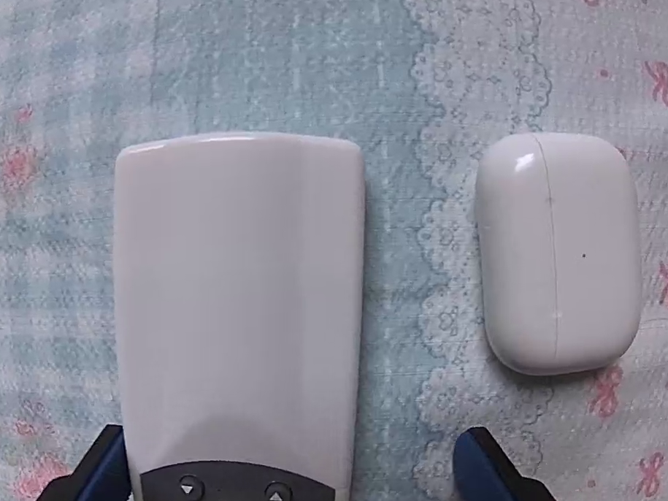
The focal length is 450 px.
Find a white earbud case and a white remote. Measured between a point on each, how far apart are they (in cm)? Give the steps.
White earbud case: at (555, 253), depth ≈ 8.7 cm
White remote: at (238, 370), depth ≈ 9.7 cm
Difference across the image ≈ 7.5 cm
Depth difference = 9.7 - 8.7 = 1.0 cm
Straight-line distance = √(difference across the image² + depth difference²) = √(7.5² + 1.0²) = 7.6 cm
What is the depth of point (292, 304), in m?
0.094
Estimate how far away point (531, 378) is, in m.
0.106
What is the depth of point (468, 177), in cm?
10.1
